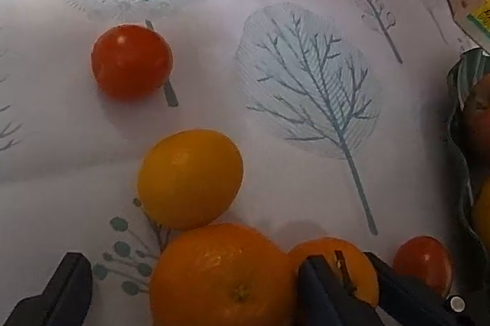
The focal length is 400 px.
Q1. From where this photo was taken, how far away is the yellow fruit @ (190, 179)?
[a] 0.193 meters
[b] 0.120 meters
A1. b

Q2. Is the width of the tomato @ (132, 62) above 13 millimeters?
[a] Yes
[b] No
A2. a

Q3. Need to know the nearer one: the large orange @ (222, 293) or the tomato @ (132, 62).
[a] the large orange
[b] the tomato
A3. a

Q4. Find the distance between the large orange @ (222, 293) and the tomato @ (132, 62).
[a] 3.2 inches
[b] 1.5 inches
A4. a

